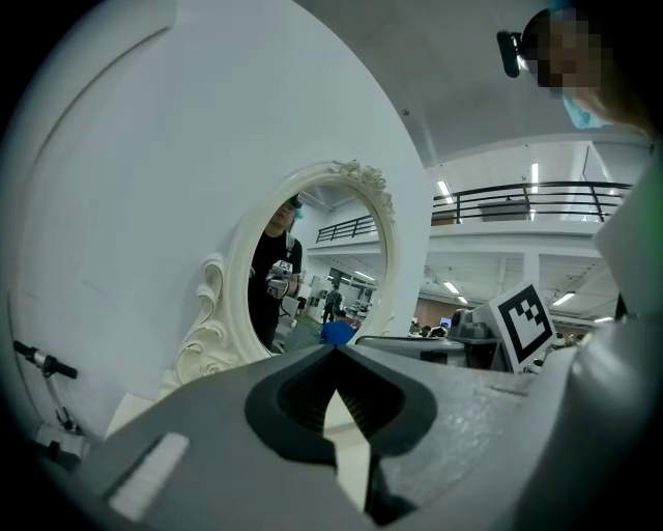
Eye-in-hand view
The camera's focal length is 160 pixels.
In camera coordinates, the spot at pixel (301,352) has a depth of 9 centimeters.
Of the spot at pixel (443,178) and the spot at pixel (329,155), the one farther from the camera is the spot at pixel (443,178).
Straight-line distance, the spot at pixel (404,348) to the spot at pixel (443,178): 515 centimeters.
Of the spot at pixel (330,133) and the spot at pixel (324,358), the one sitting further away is the spot at pixel (330,133).
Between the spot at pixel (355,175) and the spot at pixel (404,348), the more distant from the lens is the spot at pixel (355,175).
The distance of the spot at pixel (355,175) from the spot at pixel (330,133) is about 16 centimeters.
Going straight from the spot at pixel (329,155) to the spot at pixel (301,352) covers 48 centimeters.
